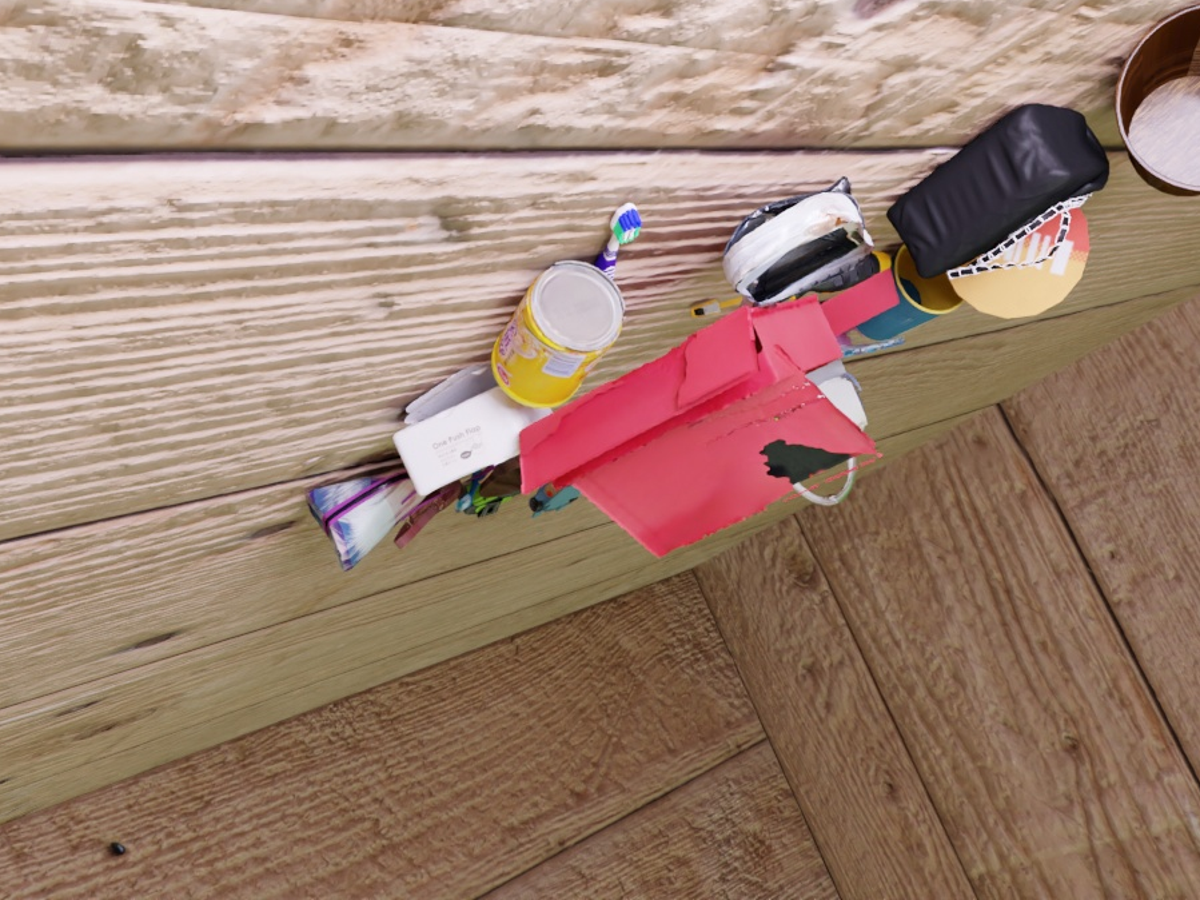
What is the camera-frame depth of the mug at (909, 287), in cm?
119.1
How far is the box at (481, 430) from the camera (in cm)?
96.0
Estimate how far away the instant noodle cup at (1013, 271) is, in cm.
111.4
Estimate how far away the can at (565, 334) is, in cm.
83.8
